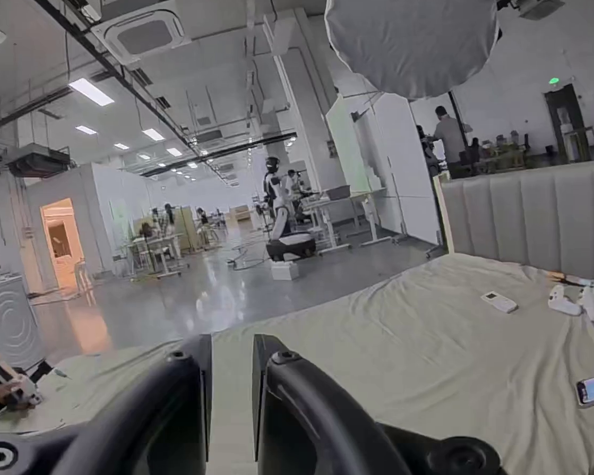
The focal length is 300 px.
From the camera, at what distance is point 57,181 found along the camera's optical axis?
5.68 meters

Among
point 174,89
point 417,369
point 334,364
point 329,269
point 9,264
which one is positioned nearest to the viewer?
point 417,369

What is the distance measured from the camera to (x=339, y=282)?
3.02m

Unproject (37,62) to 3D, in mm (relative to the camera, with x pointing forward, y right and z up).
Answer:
(3811, -5127, 3562)

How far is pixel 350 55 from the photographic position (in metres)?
1.30

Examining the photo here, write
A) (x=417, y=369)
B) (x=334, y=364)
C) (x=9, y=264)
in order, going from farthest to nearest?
1. (x=9, y=264)
2. (x=334, y=364)
3. (x=417, y=369)

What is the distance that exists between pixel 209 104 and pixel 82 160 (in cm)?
378.3

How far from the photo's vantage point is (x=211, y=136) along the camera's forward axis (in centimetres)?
742.3

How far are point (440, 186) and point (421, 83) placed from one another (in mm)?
516

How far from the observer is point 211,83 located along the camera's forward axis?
733.4 centimetres

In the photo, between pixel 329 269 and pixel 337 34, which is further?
pixel 329 269

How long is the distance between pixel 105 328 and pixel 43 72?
571.8 centimetres

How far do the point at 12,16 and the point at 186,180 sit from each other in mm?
5498

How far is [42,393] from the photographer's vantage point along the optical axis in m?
0.73

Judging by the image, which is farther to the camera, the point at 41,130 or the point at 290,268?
the point at 41,130

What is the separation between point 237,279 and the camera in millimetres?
4152

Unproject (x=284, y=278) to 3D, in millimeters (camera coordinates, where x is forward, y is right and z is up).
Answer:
(3590, -143, -492)

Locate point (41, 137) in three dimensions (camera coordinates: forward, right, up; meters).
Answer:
(5.335, -6.256, 2.418)

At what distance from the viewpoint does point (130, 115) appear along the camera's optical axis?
6413 millimetres

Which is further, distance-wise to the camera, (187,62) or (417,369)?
(187,62)

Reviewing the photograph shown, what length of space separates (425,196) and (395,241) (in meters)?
1.04

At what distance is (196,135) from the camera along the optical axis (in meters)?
7.35

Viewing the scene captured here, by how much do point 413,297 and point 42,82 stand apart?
7775 millimetres
